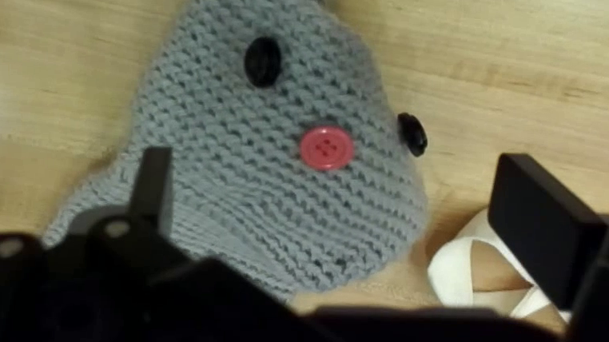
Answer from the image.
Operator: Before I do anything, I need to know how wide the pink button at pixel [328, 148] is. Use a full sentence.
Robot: To fit around the pink button at pixel [328, 148], the fingers should spread 1.9 centimeters.
